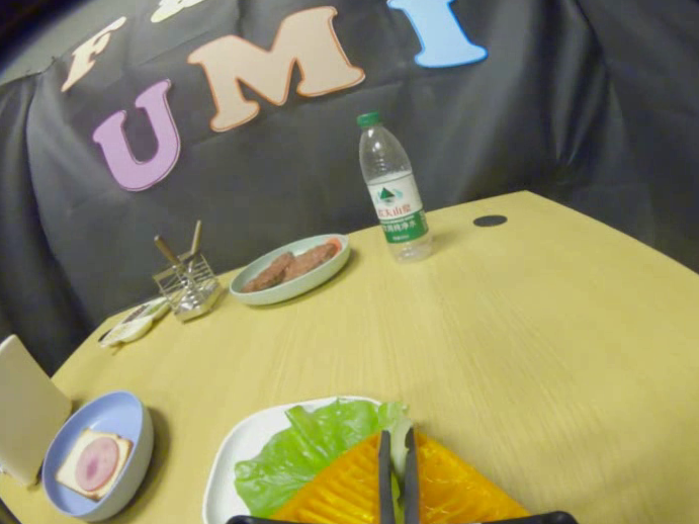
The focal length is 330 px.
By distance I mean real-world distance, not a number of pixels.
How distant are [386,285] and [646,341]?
31.3 centimetres

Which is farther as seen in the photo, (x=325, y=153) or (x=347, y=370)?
(x=325, y=153)

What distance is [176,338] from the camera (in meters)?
0.510

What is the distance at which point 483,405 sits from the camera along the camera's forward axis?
19.1cm

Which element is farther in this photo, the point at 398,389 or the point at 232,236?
the point at 232,236

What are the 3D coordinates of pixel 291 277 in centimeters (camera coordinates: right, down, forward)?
(-9.3, 2.7, 52.8)

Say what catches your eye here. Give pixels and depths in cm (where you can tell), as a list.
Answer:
- white toaster (12,406)
- green lettuce leaf (303,448)
- small dish (134,323): 64.3 cm
- blue bowl (126,416)
- water bottle (395,190)
- white tray (224,469): 19.0 cm

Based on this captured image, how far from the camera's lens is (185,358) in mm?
424

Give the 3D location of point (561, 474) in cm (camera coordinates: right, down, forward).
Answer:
(11.1, 12.9, 11.5)

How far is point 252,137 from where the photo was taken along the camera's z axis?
76.4 cm

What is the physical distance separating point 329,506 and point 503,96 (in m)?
0.859

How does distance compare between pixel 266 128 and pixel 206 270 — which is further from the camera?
pixel 266 128

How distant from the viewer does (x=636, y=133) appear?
0.563 m

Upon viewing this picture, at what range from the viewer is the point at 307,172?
2.614 ft

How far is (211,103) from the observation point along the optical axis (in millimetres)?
723

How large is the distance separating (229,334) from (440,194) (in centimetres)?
58.5

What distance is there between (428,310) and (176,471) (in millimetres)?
316

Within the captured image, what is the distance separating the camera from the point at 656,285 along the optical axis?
0.224m
